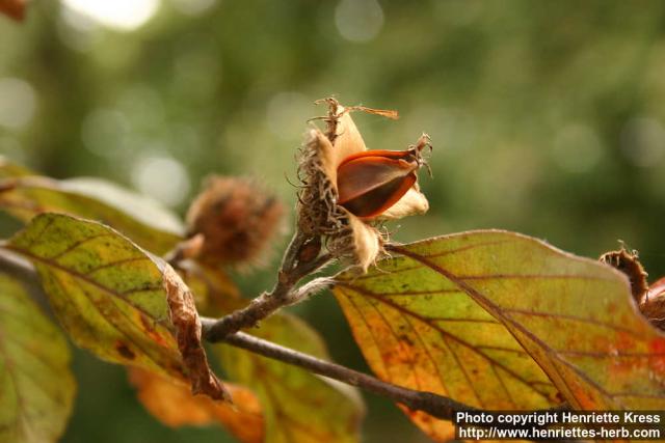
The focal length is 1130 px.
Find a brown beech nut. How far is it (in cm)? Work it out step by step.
Location: (377, 178)
Edges: (338, 202), (430, 147)
Size in pixels = sqrt((430 - 338)^2 + (202 - 147)^2) = 107 px
Real size ≈ 1.7 cm
Depth = focal length * real size / size in pixels = 1130 * 1.7 / 107 = 18.0 cm
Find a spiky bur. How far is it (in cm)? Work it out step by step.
Location: (327, 190)
Edges: (327, 99), (365, 269)
Size in pixels = sqrt((365 - 327)^2 + (269 - 99)^2) = 174 px
Real size ≈ 2.8 cm
Depth = focal length * real size / size in pixels = 1130 * 2.8 / 174 = 18.2 cm
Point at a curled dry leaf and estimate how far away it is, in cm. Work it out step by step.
Location: (117, 299)
Edges: (28, 224), (223, 390)
Size in pixels = sqrt((223 - 28)^2 + (390 - 224)^2) = 256 px
Real size ≈ 4.5 cm
Depth = focal length * real size / size in pixels = 1130 * 4.5 / 256 = 19.9 cm
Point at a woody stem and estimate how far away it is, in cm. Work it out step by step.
Location: (277, 292)
Edges: (213, 341), (326, 253)
Size in pixels = sqrt((326 - 213)^2 + (341 - 253)^2) = 143 px
Real size ≈ 2.4 cm
Depth = focal length * real size / size in pixels = 1130 * 2.4 / 143 = 19.0 cm
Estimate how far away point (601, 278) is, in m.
0.16
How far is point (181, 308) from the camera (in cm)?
17.5
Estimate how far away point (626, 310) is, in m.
0.16
